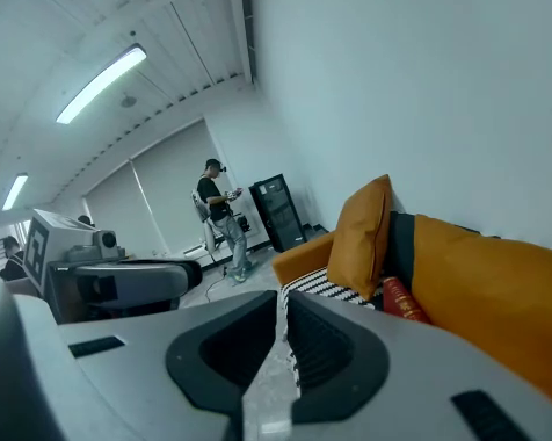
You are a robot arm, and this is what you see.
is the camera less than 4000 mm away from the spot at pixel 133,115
yes
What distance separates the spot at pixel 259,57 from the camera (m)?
around 1.730 m
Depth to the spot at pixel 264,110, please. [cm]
around 260.1 cm
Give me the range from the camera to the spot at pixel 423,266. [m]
around 0.373 m
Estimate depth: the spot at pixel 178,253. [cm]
around 318.8 cm
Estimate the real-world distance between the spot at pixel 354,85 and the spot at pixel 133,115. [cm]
around 337.0 cm
